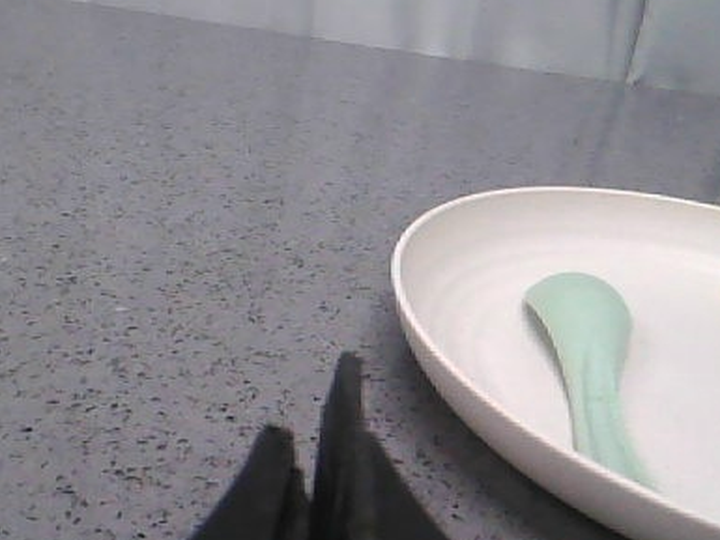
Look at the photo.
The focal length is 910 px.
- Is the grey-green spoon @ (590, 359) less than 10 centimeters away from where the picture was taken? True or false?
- False
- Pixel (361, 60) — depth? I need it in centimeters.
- 70.1 centimeters
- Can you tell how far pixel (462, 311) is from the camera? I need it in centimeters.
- 33.0 centimeters
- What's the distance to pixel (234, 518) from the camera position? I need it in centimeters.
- 9.4 centimeters
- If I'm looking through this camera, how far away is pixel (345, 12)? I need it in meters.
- 0.746 meters
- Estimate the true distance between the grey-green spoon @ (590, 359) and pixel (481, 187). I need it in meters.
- 0.183 meters
